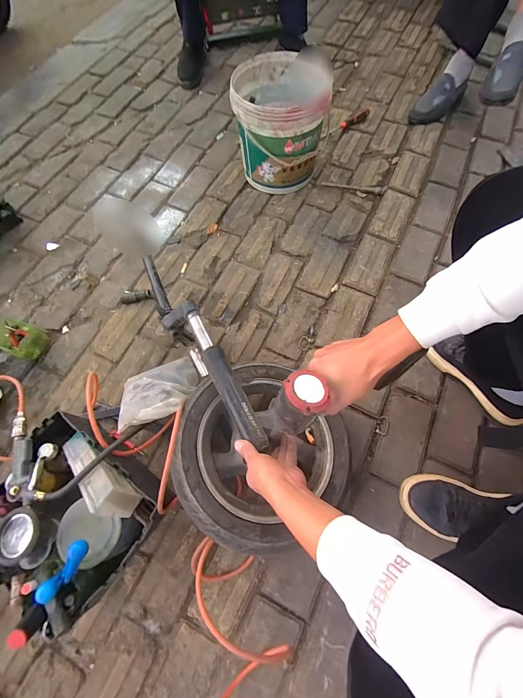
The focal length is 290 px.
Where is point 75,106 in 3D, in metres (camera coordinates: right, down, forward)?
(-0.682, -0.888, 1.079)

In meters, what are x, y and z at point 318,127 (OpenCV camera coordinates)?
(0.151, -0.584, 0.776)

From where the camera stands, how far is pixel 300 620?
0.547m

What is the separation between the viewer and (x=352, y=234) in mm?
865

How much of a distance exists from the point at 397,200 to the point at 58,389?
1.092 m

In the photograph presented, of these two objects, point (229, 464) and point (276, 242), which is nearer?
point (229, 464)

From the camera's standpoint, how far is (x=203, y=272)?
82.6 cm

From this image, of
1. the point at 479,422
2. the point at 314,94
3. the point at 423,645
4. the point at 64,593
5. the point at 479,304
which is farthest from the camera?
the point at 314,94

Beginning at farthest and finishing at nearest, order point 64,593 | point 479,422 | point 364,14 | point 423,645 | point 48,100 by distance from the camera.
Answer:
point 364,14 → point 48,100 → point 479,422 → point 64,593 → point 423,645

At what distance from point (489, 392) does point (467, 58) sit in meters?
1.136

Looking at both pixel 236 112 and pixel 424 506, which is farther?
pixel 236 112

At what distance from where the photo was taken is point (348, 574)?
29.5 centimetres

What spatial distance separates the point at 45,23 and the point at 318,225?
6.357ft

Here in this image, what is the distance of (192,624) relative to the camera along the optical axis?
21.59 inches

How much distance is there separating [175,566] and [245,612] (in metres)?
0.156

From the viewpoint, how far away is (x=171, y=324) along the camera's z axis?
635 millimetres

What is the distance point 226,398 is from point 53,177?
990 millimetres

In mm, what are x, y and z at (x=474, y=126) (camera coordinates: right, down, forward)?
(742, -775, 1025)

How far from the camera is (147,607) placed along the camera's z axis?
0.559 meters

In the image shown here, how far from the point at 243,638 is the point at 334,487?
12.48 inches

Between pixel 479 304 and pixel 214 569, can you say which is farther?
pixel 214 569

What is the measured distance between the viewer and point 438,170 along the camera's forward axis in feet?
3.137

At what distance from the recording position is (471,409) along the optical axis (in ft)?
2.234
